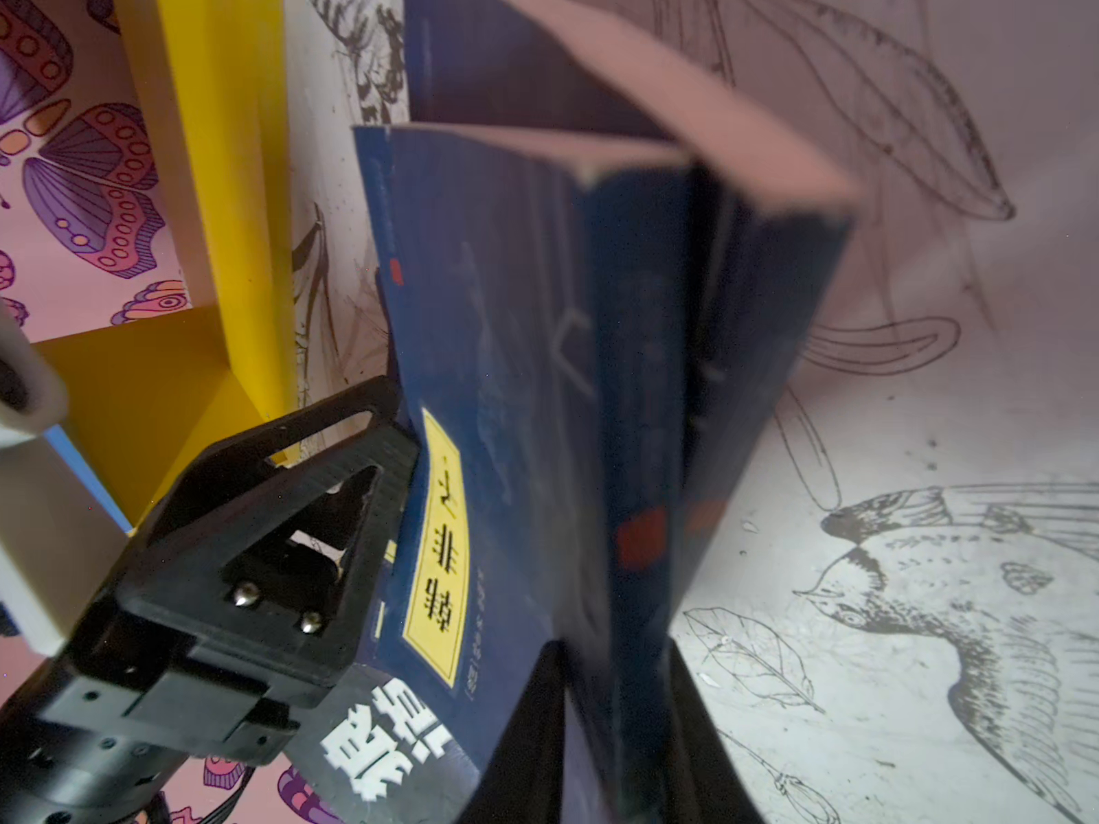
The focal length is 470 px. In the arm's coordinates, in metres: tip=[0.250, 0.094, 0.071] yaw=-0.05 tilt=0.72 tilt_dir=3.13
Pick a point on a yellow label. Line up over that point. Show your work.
Yellow label: pixel (437, 602)
Where the gripper would land: (743, 500)
Gap right in the image ≈ -0.083 m
Gap up in the image ≈ -0.051 m
Image right, in the arm's axes = (cos(yaw), sin(yaw)) = (cos(-0.05), sin(-0.05)) = (0.999, -0.050)
Image up, in the arm's axes = (-sin(yaw), cos(yaw)) = (0.050, 0.999)
Move = gap right × image right + gap up × image up = -0.083 × (0.999, -0.050) + (-0.051) × (0.050, 0.999) = (-0.085, -0.047) m
New position = tip + move = (0.250, 0.094) + (-0.085, -0.047) = (0.165, 0.047) m
Distance to move = √((-0.085)² + (-0.047)²) = 0.097 m
Lined up to begin with (within 0.02 m)? 0.097 ≥ 0.02, so no
